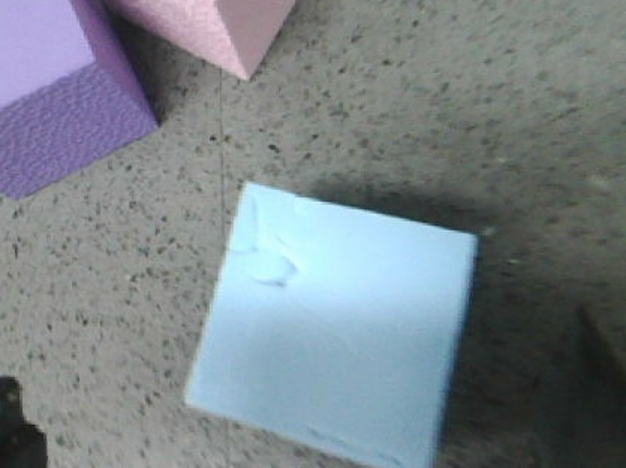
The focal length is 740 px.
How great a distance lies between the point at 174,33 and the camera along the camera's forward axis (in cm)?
25.5

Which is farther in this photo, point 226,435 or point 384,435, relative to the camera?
point 226,435

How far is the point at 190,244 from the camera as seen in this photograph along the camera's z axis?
25.3 cm

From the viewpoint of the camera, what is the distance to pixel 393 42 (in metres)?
0.261

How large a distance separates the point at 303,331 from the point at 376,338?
0.018 metres

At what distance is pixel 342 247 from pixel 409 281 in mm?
19

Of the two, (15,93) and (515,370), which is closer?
(15,93)

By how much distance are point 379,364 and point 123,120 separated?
0.402 ft

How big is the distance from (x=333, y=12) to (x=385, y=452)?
15.9 centimetres

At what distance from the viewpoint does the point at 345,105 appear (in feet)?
0.846

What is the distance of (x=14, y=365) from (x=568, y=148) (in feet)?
0.655

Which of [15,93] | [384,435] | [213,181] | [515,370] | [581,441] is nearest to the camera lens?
[581,441]

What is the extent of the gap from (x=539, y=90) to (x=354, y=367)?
0.414 feet

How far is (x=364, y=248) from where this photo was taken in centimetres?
18.8

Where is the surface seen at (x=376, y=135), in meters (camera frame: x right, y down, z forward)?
(0.022, -0.034, 0.255)

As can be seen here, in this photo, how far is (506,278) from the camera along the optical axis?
0.241 meters

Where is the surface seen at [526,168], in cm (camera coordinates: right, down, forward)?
(7.0, -2.2, 24.7)

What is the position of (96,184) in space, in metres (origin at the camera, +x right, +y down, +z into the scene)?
(-0.078, -0.018, 0.261)

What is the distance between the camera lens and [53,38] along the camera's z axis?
0.674ft

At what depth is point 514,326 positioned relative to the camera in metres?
0.237

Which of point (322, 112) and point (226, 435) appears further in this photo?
point (322, 112)

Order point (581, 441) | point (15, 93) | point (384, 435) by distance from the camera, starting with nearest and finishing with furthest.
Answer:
point (581, 441), point (384, 435), point (15, 93)

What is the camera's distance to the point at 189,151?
26.0 centimetres
